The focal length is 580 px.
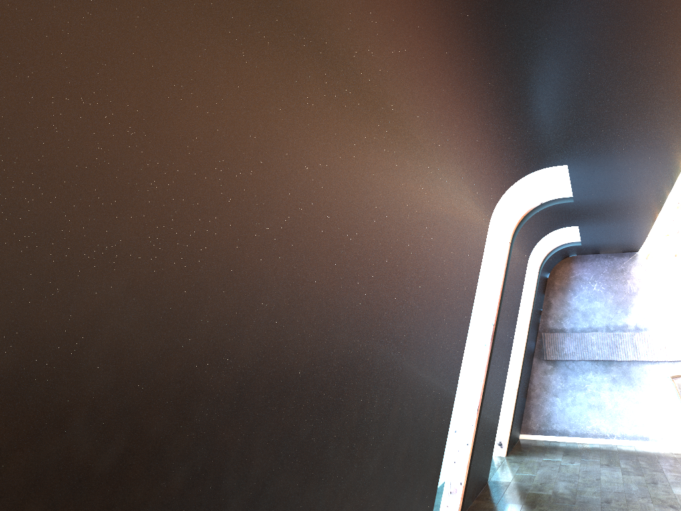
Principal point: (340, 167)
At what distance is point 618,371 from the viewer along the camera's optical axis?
9668 millimetres

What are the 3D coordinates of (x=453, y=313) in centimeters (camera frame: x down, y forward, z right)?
(103, 413, 80)

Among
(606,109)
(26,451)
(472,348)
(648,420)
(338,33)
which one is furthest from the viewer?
(648,420)

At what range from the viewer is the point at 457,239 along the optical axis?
12.9 feet

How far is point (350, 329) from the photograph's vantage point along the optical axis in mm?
2462

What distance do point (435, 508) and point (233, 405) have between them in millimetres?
5257

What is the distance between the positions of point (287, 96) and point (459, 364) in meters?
3.47

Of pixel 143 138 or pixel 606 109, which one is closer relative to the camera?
pixel 143 138

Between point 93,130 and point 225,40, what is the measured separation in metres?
0.45

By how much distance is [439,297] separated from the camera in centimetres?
370

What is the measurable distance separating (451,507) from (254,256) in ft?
16.9

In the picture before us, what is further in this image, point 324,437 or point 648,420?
point 648,420

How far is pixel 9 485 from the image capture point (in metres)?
1.08

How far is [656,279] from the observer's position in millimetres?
9786

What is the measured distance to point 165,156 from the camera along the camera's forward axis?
1.33 meters

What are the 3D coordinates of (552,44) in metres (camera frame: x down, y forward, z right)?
(-0.59, 2.78, 1.01)

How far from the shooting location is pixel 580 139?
13.5 feet

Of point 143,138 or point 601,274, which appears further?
point 601,274

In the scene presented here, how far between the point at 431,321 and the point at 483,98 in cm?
142

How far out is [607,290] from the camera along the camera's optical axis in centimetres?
1003

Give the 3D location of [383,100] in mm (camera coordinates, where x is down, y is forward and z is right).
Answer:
(-281, 2416, 178)

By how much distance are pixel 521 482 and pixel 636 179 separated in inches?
164

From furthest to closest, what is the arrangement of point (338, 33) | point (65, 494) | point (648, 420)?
1. point (648, 420)
2. point (338, 33)
3. point (65, 494)
